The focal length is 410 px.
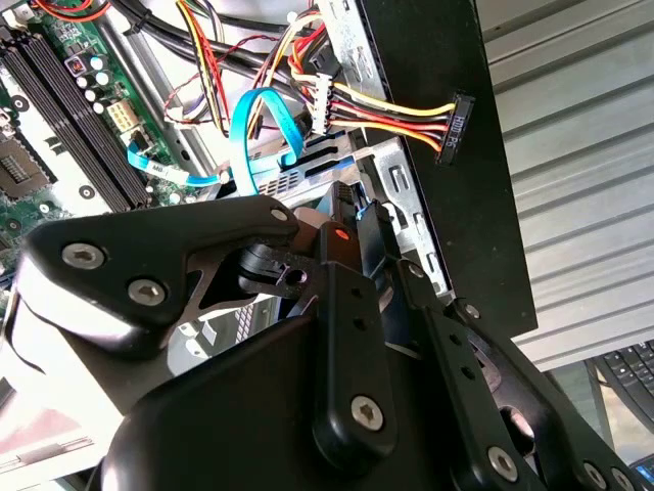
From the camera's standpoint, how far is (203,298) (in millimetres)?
103

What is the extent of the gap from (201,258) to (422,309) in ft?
0.183

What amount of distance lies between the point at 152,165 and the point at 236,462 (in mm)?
249

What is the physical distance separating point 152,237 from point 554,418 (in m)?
0.097

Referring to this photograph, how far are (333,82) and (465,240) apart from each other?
88 mm

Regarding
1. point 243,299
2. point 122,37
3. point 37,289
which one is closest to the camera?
point 37,289

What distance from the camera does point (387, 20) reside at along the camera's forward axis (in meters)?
0.133

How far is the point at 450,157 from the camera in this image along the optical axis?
0.463 ft

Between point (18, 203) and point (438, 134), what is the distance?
13.67 inches

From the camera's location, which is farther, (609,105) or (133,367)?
(609,105)

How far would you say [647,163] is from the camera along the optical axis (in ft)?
1.153

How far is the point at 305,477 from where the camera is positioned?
59 millimetres

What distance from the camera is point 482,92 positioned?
14.6cm

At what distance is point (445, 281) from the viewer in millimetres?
193

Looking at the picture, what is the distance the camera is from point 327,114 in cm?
14.8

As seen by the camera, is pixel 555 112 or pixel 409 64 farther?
pixel 555 112

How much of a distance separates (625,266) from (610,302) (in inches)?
1.78

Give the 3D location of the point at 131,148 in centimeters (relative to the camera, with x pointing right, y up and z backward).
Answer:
(-13.3, 6.5, -27.5)

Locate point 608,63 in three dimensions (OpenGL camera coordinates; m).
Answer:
(0.219, 0.139, -0.309)

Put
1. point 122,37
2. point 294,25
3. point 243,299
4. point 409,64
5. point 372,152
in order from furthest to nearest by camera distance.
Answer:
point 122,37, point 294,25, point 372,152, point 409,64, point 243,299

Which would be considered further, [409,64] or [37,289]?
[409,64]

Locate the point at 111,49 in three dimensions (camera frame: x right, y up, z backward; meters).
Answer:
(-0.151, 0.137, -0.282)

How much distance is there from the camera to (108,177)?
315 mm
